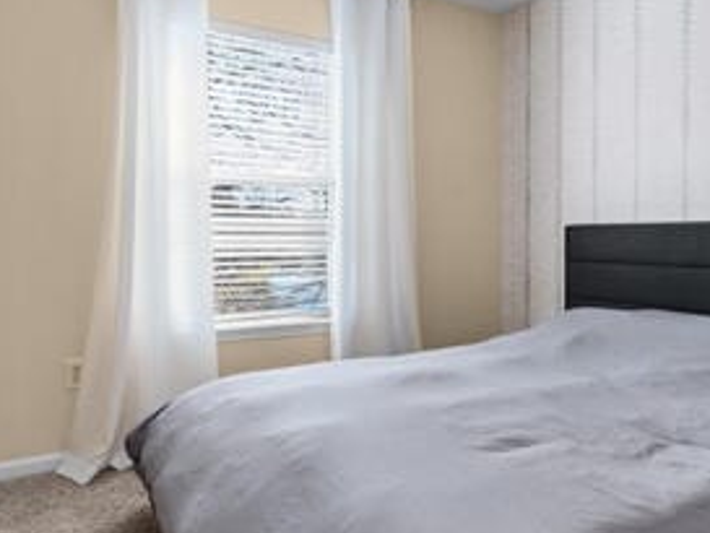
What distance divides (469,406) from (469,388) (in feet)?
0.70

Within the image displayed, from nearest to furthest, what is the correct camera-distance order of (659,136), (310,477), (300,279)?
(310,477) < (659,136) < (300,279)

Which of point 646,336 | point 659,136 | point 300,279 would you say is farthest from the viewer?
point 300,279

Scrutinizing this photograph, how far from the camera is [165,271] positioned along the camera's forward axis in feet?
9.14

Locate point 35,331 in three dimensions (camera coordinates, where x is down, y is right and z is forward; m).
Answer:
(0.27, -1.35, 2.72)

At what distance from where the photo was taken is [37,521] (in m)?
2.29

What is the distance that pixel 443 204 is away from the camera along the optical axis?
3624 millimetres

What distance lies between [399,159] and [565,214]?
1.01 meters

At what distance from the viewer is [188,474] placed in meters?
1.61

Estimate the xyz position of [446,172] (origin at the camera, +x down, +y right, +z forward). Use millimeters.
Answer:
(-597, 597, 3625)

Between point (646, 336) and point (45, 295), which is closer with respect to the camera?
point (646, 336)

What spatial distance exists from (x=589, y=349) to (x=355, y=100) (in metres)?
1.83

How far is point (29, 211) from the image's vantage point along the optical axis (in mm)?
2686

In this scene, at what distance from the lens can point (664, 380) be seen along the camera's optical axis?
1750 mm

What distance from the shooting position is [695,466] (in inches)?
47.6

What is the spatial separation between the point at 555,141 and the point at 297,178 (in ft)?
4.96

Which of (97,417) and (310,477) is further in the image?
(97,417)

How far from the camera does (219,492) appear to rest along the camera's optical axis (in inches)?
55.7

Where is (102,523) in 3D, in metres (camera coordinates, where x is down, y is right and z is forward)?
(0.91, -0.87, 2.25)

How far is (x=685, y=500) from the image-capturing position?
3.50 feet

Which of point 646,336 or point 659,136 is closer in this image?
point 646,336

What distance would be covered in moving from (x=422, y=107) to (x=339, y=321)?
1.39 m

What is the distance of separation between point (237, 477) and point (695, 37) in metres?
2.62
